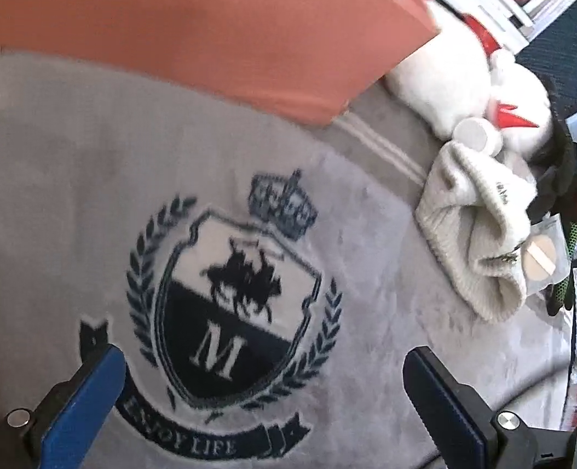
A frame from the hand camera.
1. Which sits closer to the camera, the surface at (283, 284) or the surface at (421, 58), in this frame?
A. the surface at (283, 284)
B. the surface at (421, 58)
A
2. Report the depth value at the surface at (402, 87).
A. 11.4 in
B. 6.0 in
A
3. Which is closer to where the photo was taken from, the surface at (456, 76) or the surface at (354, 342)?
A. the surface at (456, 76)
B. the surface at (354, 342)
B
4. The surface at (456, 76) to the surface at (421, 58), how far?
A. 3.2 in
B. 1.9 in
B
